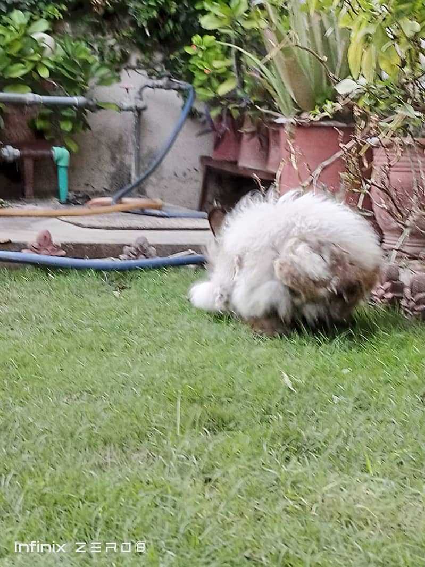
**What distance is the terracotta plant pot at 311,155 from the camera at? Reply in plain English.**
Roughly 7.9 feet from the viewpoint.

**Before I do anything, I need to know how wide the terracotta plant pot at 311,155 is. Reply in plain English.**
About 0.8 feet, judging by the image.

